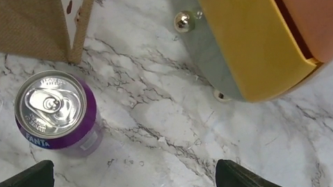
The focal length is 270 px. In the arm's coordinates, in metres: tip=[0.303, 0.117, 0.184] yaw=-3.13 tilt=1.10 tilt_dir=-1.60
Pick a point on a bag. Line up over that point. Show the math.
Bag: at (14, 5)
Where the gripper would land: (126, 179)
Error right in the image ≈ -0.111 m
Error up in the image ≈ 0.158 m
Image right, in the arm's axes = (cos(yaw), sin(yaw)) = (cos(-3.13), sin(-3.13)) = (-1.000, -0.012)
Image up, in the arm's axes = (-sin(yaw), cos(yaw)) = (0.012, -1.000)
Move = error right * image right + error up * image up = -0.111 * (-1.000, -0.012) + 0.158 * (0.012, -1.000) = (0.113, -0.157) m
Target = tip + move = (0.303, 0.117) + (0.113, -0.157) = (0.416, -0.040) m
Length of the move = sqrt(0.113^2 + (-0.157)^2) = 0.193 m
Already lined up (within 0.02 m)? 0.193 >= 0.02, so no
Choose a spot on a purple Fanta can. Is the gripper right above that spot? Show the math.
Purple Fanta can: at (56, 120)
Where the gripper would land: (126, 179)
Error right in the image ≈ -0.057 m
Error up in the image ≈ 0.039 m
Image right, in the arm's axes = (cos(yaw), sin(yaw)) = (cos(-3.13), sin(-3.13)) = (-1.000, -0.012)
Image up, in the arm's axes = (-sin(yaw), cos(yaw)) = (0.012, -1.000)
Move = error right * image right + error up * image up = -0.057 * (-1.000, -0.012) + 0.039 * (0.012, -1.000) = (0.057, -0.038) m
Target = tip + move = (0.303, 0.117) + (0.057, -0.038) = (0.360, 0.079) m
Length of the move = sqrt(0.057^2 + (-0.038)^2) = 0.069 m
Lined up (within 0.02 m)? 0.069 >= 0.02, so no
